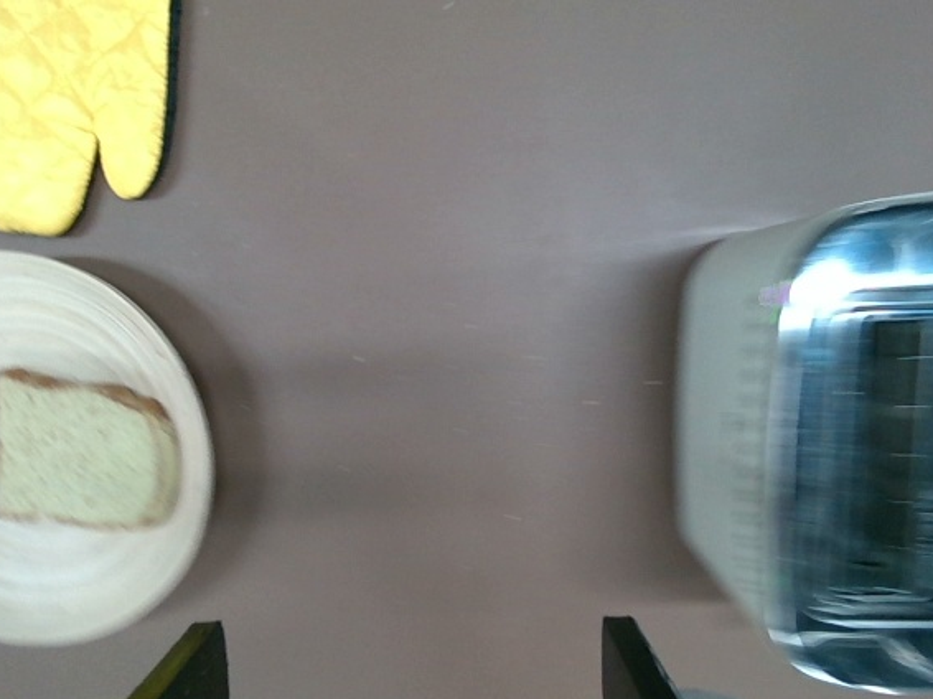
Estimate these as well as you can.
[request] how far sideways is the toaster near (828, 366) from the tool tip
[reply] Right: 18.9 centimeters
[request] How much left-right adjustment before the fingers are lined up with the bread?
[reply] Left: 26.8 centimeters
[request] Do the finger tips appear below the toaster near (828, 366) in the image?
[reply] Yes
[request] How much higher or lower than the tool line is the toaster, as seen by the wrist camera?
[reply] Up: 5.8 centimeters
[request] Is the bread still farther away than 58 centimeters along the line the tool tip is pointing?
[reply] No
